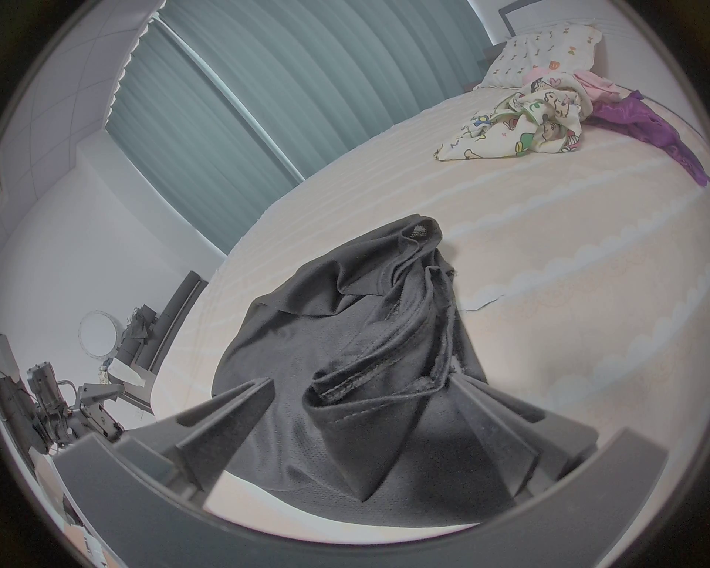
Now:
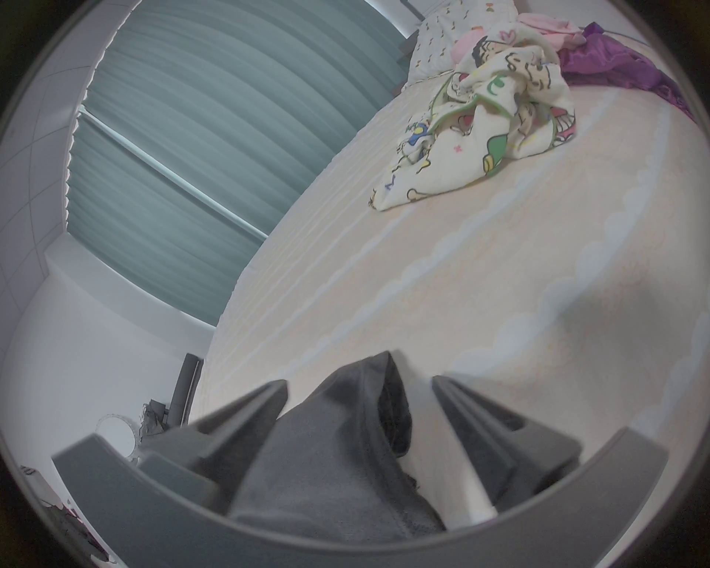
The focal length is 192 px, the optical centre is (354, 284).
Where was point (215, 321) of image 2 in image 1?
[227, 248]
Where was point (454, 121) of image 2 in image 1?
[506, 120]
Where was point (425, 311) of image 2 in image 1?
[466, 201]
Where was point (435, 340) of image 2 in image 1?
[471, 211]
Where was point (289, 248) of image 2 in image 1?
[343, 181]
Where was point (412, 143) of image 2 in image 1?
[476, 125]
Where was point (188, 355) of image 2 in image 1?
[191, 273]
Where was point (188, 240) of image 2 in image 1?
[226, 162]
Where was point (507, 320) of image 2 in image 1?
[511, 205]
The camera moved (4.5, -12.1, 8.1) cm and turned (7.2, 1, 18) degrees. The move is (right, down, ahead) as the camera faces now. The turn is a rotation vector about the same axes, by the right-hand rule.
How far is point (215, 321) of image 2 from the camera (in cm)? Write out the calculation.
In image 1: (227, 248)
Lens distortion: too large to triangulate
Depth by eye ≈ 205.4 cm
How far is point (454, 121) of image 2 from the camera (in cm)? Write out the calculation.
In image 1: (506, 120)
Lens distortion: too large to triangulate
Depth by eye ≈ 13.0 cm
